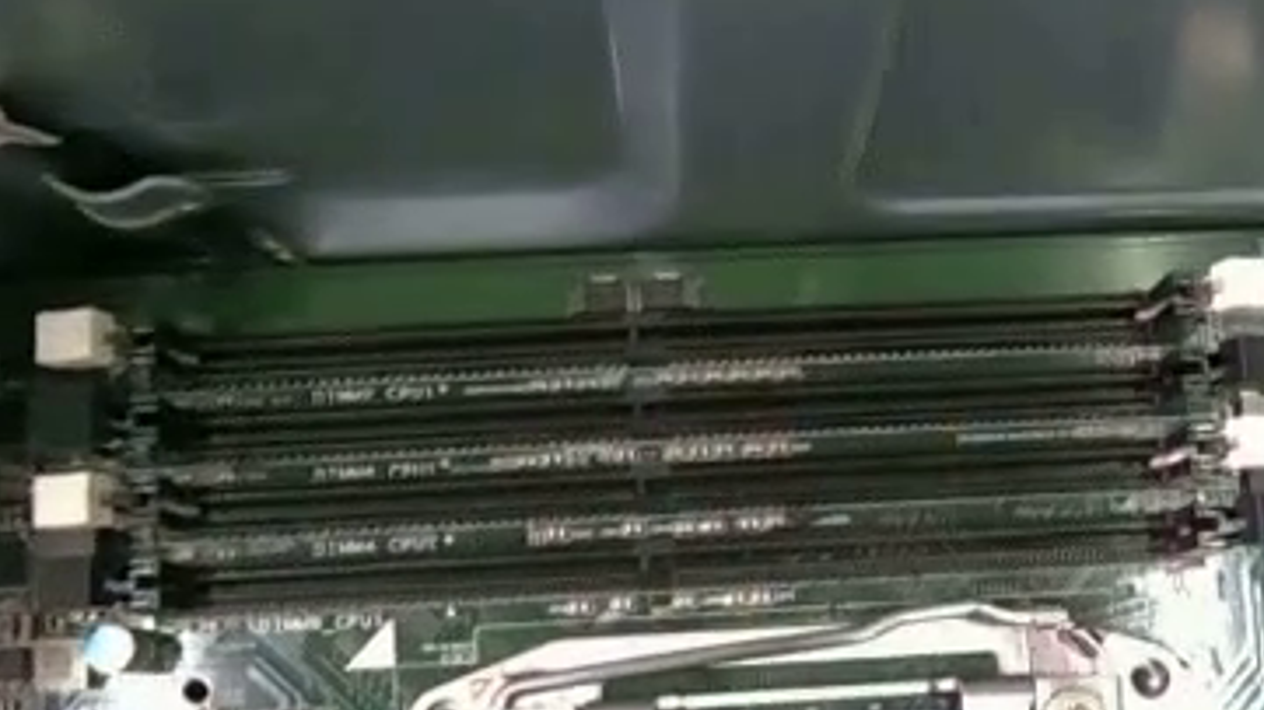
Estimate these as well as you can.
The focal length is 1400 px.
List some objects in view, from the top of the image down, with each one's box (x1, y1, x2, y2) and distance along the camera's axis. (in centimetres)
1. black RAM slot: [161, 364, 1190, 437]; 18.4 cm
2. black RAM slot: [165, 514, 1222, 616]; 18.9 cm
3. cylindrical capacitor: [81, 623, 182, 675]; 17.3 cm

